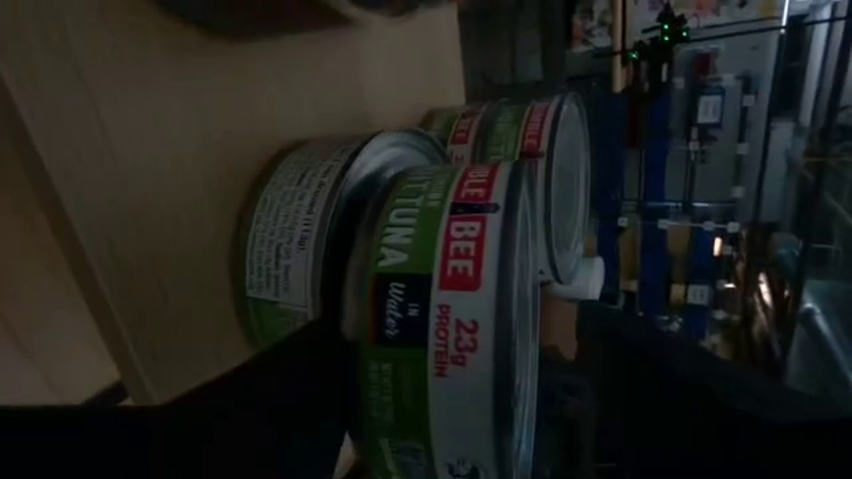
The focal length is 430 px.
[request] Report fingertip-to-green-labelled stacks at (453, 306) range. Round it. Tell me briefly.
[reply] Something like 3cm.
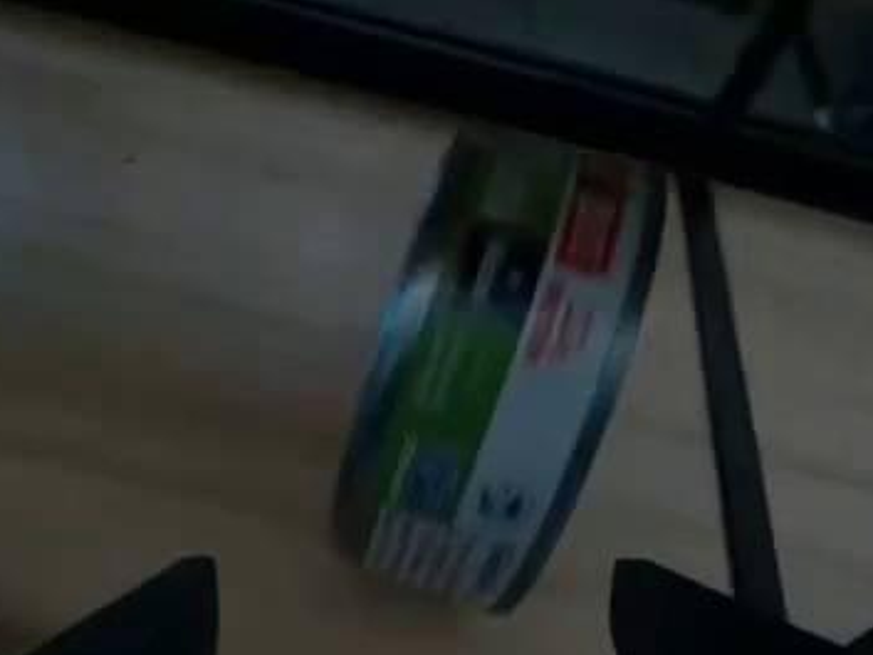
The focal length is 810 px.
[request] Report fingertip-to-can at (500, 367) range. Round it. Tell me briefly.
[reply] Something like 3cm.
